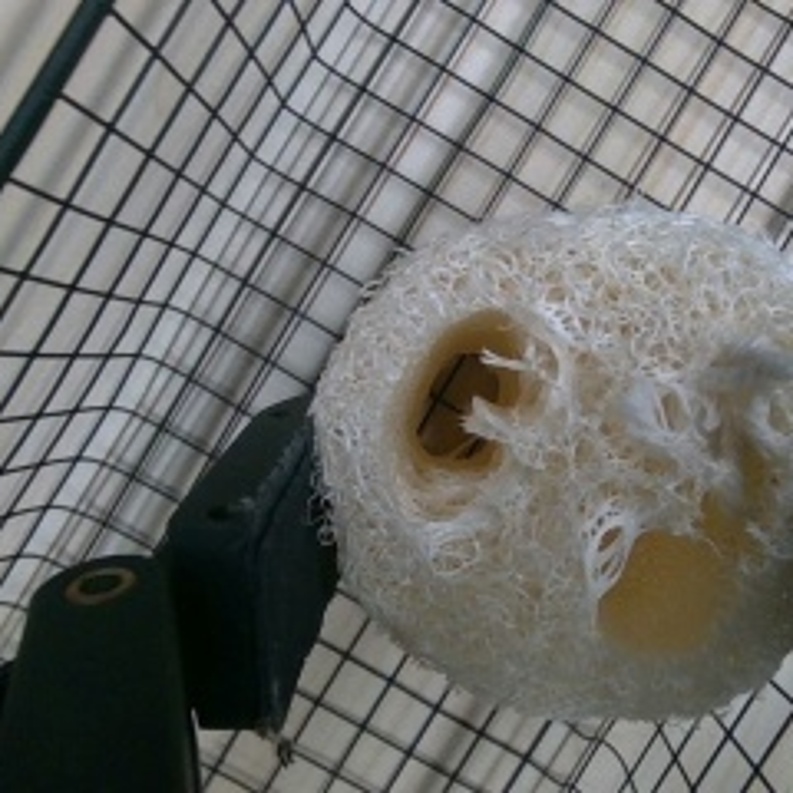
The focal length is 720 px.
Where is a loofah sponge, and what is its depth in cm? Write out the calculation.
Pixel: (583, 401)
Edge pixels: (561, 716), (606, 209)
Size in pixels = sqrt((606 - 561)^2 + (716 - 209)^2) = 509 px
Real size: about 5.7 cm
Depth = focal length * real size / size in pixels = 720 * 5.7 / 509 = 8.1 cm
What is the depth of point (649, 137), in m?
0.168
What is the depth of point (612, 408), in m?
0.075
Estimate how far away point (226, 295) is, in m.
0.165
